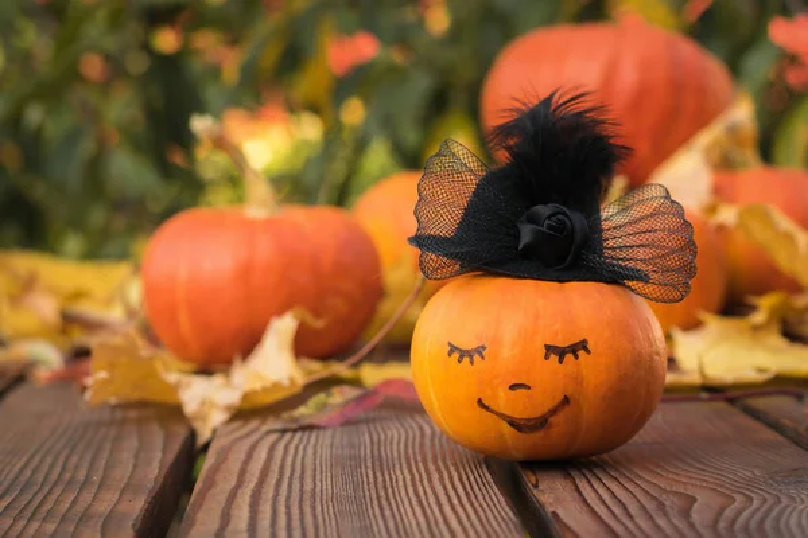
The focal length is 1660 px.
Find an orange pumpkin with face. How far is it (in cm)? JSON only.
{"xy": [537, 365], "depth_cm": 72.6}
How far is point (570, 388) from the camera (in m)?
0.726
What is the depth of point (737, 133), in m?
1.188
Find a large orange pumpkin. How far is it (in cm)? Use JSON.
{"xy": [618, 81], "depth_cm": 124.2}
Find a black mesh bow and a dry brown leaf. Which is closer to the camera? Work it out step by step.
Black mesh bow: at (552, 210), depth ≈ 74.1 cm
Dry brown leaf: at (193, 388), depth ≈ 87.8 cm
Depths: 74.1 < 87.8
Closer to the camera: black mesh bow
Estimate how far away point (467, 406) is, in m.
0.736
